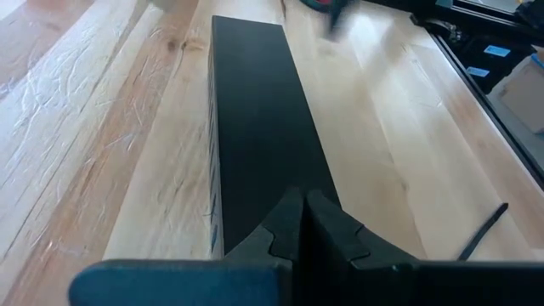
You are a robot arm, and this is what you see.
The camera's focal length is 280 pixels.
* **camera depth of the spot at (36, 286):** 9.5 centimeters
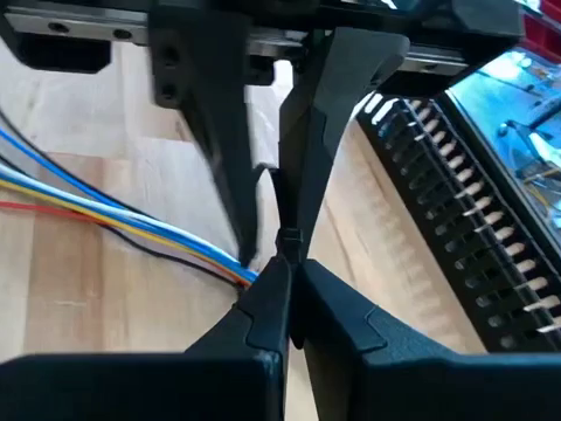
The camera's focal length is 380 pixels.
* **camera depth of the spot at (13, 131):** 18.8 centimeters
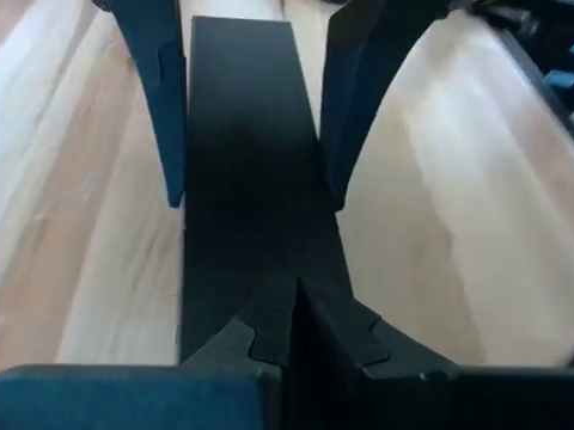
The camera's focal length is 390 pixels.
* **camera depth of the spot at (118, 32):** 26.1 centimeters
